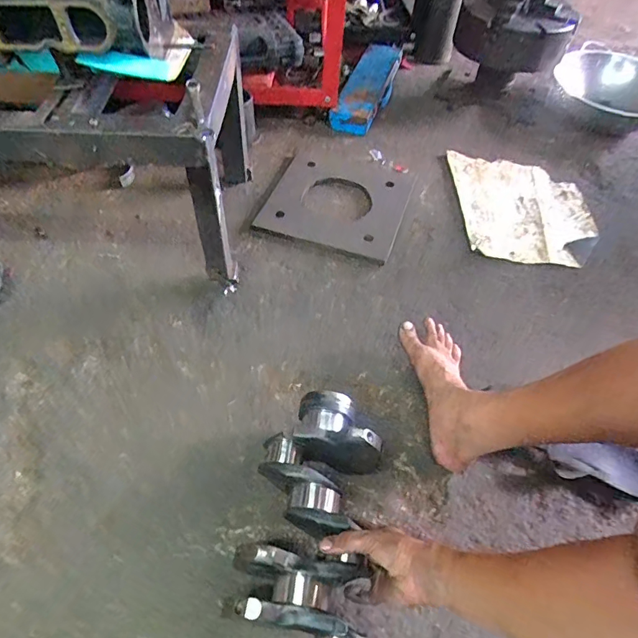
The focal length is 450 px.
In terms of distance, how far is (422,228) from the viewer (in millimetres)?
1008

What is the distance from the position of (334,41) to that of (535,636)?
1326 mm

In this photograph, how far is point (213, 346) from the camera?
0.796m

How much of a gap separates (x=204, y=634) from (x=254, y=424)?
28.1cm

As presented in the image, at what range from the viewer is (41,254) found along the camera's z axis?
0.903 meters

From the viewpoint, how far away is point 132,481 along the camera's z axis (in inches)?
25.53

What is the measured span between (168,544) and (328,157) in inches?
36.21

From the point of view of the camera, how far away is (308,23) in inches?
50.70

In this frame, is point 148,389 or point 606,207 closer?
point 148,389

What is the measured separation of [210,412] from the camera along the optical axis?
0.718 metres

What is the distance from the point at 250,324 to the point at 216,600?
0.432 meters

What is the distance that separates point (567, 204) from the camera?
114.4 centimetres

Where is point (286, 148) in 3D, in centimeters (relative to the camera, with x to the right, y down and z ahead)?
(-8.3, -44.1, 116.5)

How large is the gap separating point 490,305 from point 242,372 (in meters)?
0.500

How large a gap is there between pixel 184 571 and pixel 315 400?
283 millimetres

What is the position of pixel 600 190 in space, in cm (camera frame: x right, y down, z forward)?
(74.1, -33.8, 119.8)

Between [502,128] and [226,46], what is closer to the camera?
[226,46]

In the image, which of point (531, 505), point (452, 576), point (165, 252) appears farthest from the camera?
point (165, 252)

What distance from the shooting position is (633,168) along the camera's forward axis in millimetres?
1232

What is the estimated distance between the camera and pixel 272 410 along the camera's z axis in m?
0.734

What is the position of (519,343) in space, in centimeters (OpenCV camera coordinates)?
(37.7, 4.7, 84.9)

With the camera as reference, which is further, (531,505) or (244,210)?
(244,210)

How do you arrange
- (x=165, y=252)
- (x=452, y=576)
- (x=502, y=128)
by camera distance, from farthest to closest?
(x=502, y=128) > (x=165, y=252) > (x=452, y=576)
